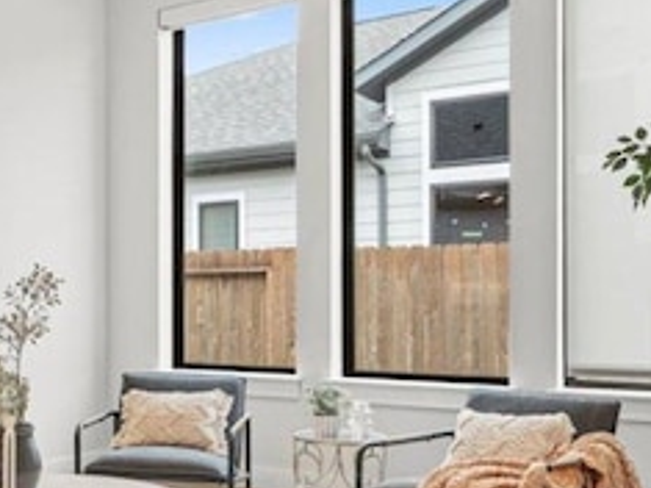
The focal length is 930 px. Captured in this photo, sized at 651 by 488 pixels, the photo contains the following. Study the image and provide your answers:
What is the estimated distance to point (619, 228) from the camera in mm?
4550

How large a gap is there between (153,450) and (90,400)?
173 cm

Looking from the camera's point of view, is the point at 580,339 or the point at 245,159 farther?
the point at 245,159

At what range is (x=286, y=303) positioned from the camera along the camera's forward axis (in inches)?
208

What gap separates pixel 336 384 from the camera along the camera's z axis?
4.95 meters

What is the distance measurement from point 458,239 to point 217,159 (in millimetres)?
1557

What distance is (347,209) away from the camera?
17.0ft

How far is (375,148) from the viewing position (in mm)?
5233

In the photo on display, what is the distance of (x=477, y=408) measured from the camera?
155 inches

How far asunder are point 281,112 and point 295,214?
63cm

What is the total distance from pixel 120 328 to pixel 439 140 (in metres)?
2.16

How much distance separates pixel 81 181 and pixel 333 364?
188 cm

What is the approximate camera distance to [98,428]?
5.33m

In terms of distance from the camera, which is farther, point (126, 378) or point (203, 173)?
point (203, 173)

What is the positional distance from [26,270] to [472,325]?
7.83 feet

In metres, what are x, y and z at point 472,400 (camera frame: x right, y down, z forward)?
(0.58, 0.65, 3.97)

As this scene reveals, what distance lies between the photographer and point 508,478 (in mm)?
3251

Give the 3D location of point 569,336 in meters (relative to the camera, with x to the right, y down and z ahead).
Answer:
(1.09, 0.44, 4.60)

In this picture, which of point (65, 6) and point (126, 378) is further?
point (65, 6)

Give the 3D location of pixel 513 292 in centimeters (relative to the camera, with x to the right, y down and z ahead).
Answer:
(85, 24, 464)

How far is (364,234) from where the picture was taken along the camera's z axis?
17.0 ft
